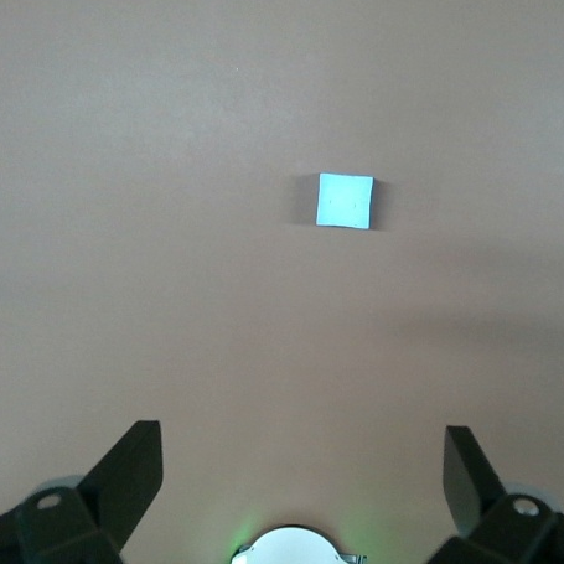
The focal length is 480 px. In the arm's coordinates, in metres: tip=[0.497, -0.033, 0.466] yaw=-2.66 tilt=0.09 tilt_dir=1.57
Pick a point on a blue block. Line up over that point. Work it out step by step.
Blue block: pixel (345, 195)
Where the gripper would land: (340, 260)
Gap right in the picture ~ 0.009 m
Gap up in the picture ~ 0.084 m
Picture right, in the arm's axes = (cos(yaw), sin(yaw)) = (cos(-2.66), sin(-2.66)) = (-0.886, -0.463)
Picture up, in the arm's axes = (-sin(yaw), cos(yaw)) = (0.463, -0.886)
Move = gap right * picture right + gap up * picture up = 0.009 * (-0.886, -0.463) + 0.084 * (0.463, -0.886) = (0.031, -0.079) m
Goal = tip + move = (0.497, -0.033) + (0.031, -0.079) = (0.528, -0.112) m
Length of the move = sqrt(0.031**2 + (-0.079)**2) = 0.085 m
Lined up before the move (within 0.02 m)? 0.085 >= 0.02, so no
